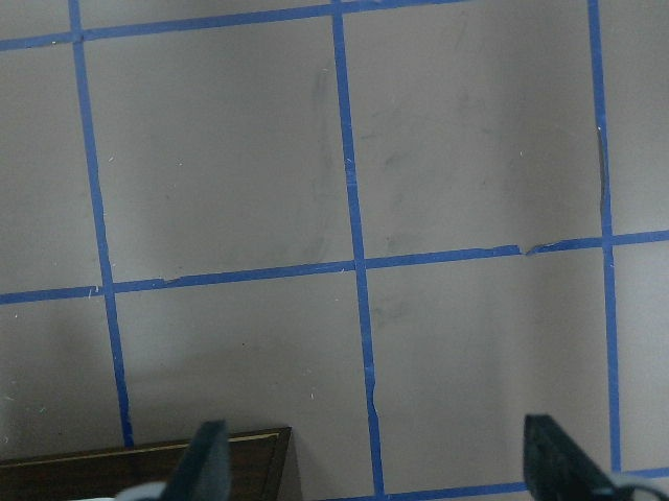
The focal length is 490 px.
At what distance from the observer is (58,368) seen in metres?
0.477

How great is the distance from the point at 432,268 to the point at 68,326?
35.9 cm

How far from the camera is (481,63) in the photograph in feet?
1.474

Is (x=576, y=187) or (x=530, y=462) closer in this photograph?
(x=530, y=462)

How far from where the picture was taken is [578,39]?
1.466 ft

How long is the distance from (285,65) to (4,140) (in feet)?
0.904

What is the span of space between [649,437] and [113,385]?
53.7 centimetres

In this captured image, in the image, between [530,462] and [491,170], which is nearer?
[530,462]

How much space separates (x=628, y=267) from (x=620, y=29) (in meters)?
0.223

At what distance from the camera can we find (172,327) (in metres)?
0.474

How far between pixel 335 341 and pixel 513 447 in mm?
209

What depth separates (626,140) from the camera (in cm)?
45.5

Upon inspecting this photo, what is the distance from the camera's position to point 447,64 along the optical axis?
0.450m

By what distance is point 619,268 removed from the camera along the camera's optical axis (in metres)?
0.467

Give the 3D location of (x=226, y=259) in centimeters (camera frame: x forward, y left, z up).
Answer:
(46.7, 10.5, -0.7)

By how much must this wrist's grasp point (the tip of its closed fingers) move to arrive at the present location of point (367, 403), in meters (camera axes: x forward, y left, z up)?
(0.320, -0.019, -0.092)

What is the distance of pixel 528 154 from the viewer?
0.457 meters

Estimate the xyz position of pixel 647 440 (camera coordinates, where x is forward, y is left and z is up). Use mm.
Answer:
(483, -312, -190)

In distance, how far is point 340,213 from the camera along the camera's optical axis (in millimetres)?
463

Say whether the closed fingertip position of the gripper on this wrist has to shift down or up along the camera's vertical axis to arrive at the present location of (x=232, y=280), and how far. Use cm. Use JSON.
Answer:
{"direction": "up", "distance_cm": 3.1}

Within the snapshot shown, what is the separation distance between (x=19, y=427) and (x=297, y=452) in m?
0.280

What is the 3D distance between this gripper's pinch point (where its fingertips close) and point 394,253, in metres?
0.315

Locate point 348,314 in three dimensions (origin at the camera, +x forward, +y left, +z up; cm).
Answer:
(47.2, -1.3, -6.1)

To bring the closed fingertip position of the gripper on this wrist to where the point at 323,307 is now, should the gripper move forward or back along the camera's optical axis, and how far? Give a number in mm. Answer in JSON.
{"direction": "forward", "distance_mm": 311}

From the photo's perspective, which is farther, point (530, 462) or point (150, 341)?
point (150, 341)
